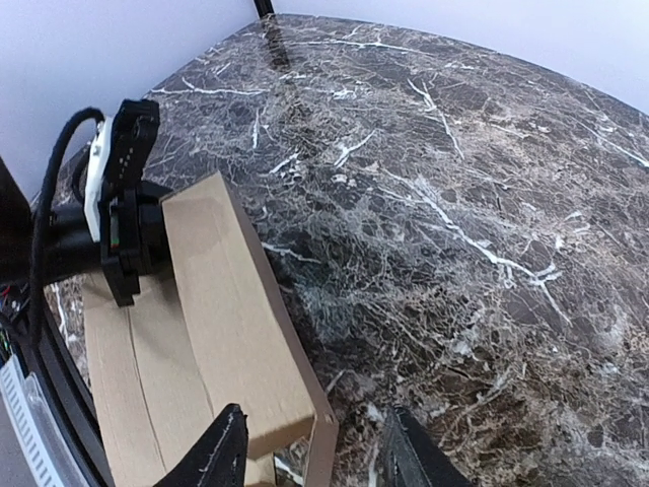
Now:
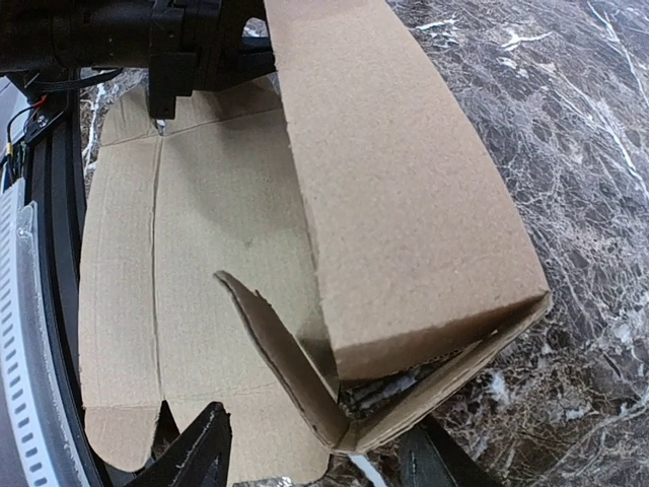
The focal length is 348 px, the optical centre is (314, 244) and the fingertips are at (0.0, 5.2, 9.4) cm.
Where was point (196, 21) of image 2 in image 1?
[128, 258]
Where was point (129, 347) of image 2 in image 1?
[140, 449]
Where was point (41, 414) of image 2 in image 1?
out of view
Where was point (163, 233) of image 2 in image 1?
[145, 371]
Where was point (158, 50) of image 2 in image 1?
[111, 278]
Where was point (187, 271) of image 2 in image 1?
[166, 394]
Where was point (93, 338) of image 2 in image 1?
[115, 447]
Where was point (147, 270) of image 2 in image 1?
[140, 397]
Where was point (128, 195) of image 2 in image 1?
[114, 346]
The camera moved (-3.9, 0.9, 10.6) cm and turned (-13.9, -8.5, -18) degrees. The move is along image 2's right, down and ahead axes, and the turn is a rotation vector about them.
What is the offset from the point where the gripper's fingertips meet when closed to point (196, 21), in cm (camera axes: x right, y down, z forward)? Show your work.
In image 1: (128, 258)
Lens distortion: too large to triangulate
Depth by eye ≈ 11.8 cm
Right of the camera ≈ -4.9 cm
Down from the camera ≈ -9.2 cm
Offset = (right, down, depth) - fingertips = (-4.9, -9.2, 11.8) - (0.0, 5.2, 9.4) = (-4.9, -14.4, 2.4) cm
Between the fingers? no
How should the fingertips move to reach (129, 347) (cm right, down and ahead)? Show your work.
In image 1: (140, 449)
Lens distortion: too large to triangulate
Depth by eye ≈ 15.9 cm
Right of the camera ≈ -9.7 cm
Down from the camera ≈ 5.4 cm
Offset = (right, down, depth) - fingertips = (-9.7, 5.4, 15.9) - (0.0, 5.2, 9.4) = (-9.7, 0.2, 6.5) cm
Between the fingers? no
